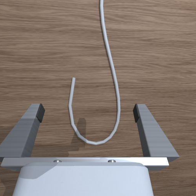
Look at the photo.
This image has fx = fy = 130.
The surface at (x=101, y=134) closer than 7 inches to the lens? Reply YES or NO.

NO.

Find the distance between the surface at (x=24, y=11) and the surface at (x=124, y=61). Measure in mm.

approx 207 millimeters

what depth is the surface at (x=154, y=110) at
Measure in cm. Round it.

Around 31 centimeters.

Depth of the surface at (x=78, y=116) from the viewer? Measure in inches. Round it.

The camera is 11 inches from the surface at (x=78, y=116).

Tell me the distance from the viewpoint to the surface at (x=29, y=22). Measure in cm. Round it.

Somewhere near 24 centimeters.

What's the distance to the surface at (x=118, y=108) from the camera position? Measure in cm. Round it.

Depth: 29 centimeters.

